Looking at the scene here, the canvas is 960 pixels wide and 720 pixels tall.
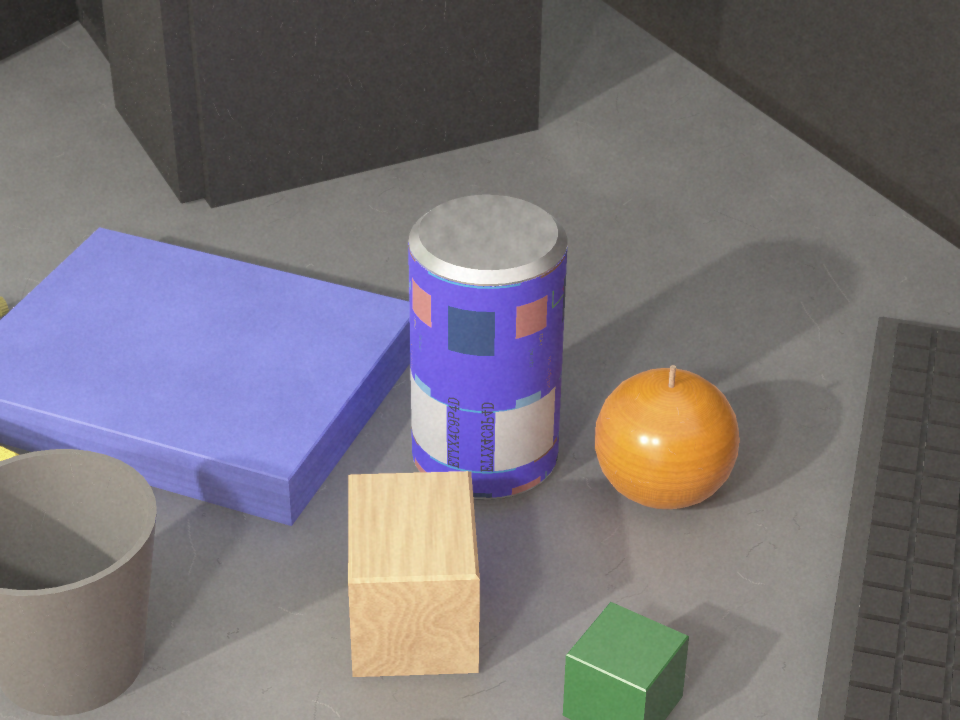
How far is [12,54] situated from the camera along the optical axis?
1.133 m

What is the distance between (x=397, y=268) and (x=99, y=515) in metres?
0.277

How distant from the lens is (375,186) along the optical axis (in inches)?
39.95

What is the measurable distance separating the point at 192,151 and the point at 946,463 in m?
0.432

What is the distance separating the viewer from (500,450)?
2.561 feet

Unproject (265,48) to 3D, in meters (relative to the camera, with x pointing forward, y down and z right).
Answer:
(0.955, -0.164, -0.113)

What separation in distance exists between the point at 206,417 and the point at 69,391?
6.6 cm

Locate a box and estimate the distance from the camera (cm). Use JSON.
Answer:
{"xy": [198, 370], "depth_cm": 83.2}

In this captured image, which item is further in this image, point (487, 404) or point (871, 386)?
point (871, 386)

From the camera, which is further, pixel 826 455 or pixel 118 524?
pixel 826 455

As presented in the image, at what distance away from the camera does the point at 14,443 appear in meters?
0.826

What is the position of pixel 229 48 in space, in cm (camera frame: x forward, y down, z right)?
(94.5, -16.2, -13.0)

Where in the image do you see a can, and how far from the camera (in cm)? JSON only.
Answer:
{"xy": [487, 341], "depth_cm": 74.5}

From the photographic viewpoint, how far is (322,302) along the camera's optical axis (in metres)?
0.876

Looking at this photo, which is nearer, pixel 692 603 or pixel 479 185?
pixel 692 603

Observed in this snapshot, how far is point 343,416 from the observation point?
81.4 cm

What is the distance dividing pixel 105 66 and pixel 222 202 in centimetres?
18.6

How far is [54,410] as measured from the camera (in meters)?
0.807

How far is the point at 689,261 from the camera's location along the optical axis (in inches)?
37.66
